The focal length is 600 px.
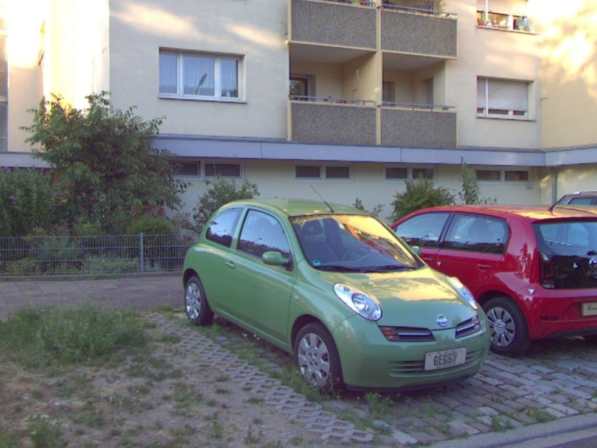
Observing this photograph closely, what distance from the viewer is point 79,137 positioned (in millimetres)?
12335

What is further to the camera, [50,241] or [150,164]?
[150,164]

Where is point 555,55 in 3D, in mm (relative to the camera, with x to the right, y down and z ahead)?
(8133, -5282, 21046)

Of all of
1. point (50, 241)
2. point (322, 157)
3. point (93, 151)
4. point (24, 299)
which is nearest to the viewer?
point (24, 299)

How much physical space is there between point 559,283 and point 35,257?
27.1ft

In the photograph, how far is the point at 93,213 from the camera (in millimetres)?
12418

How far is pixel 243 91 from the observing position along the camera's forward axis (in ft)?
53.8

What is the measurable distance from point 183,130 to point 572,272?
10792 millimetres

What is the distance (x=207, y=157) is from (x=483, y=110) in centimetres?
966

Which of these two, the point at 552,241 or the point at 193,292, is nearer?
the point at 193,292

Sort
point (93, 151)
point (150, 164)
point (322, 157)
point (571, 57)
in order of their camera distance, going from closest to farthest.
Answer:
point (93, 151), point (150, 164), point (322, 157), point (571, 57)

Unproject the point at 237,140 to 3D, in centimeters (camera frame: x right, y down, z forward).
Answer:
(-158, -205, 1534)

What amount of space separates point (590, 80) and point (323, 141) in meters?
9.11

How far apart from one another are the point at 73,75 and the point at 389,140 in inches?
408

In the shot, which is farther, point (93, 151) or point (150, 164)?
point (150, 164)

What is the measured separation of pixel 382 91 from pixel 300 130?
283cm

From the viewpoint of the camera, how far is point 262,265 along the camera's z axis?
593cm

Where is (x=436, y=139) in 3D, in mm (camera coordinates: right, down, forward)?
(3995, -2422, 18787)

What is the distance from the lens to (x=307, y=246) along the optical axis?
684 centimetres

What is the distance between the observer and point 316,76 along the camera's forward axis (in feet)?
62.3

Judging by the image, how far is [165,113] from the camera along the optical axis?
49.4ft

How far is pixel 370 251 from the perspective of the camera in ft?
19.8

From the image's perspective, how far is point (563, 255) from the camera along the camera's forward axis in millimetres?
6572
